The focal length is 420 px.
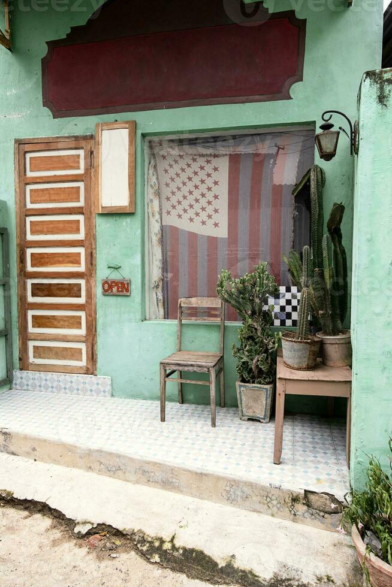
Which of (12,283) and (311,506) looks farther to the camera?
(12,283)

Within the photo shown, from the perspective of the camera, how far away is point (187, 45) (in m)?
3.98

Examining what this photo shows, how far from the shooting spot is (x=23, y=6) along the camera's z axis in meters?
4.42

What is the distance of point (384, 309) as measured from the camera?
2.33 m

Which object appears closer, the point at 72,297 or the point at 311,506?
the point at 311,506

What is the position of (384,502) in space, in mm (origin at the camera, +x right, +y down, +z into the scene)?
(931, 1034, 2062)

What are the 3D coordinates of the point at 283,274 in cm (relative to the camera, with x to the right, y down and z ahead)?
(85, -19, 405)

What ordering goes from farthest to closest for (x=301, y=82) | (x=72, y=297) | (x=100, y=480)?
(x=72, y=297) → (x=301, y=82) → (x=100, y=480)

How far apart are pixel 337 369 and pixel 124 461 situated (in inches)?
66.4

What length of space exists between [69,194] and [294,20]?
2.71 metres

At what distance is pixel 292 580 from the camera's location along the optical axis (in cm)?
212

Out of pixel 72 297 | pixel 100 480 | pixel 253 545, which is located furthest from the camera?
pixel 72 297

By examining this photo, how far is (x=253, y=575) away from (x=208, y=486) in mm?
687

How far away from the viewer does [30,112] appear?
4.46 meters

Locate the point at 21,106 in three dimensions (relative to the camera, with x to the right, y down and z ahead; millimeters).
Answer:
(-1877, -2013, 4488)

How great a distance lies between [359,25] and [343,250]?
1990mm

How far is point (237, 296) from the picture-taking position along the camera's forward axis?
3654mm

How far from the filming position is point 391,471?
2365 millimetres

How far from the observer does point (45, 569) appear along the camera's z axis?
88.2 inches

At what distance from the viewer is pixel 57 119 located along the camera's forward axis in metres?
4.37

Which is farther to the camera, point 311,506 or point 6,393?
point 6,393

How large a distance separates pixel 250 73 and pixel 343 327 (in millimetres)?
2483

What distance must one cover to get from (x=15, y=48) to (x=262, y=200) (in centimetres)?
313
